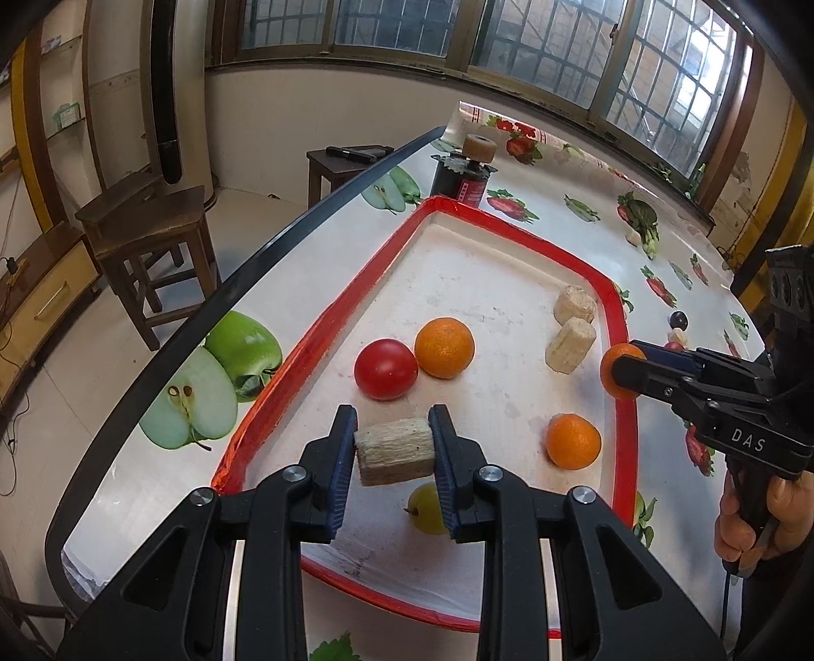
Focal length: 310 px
| depth at the tomato | 6 in |
| camera range to the green grape | 5 in |
| the table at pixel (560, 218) depth from viewpoint | 15 in |
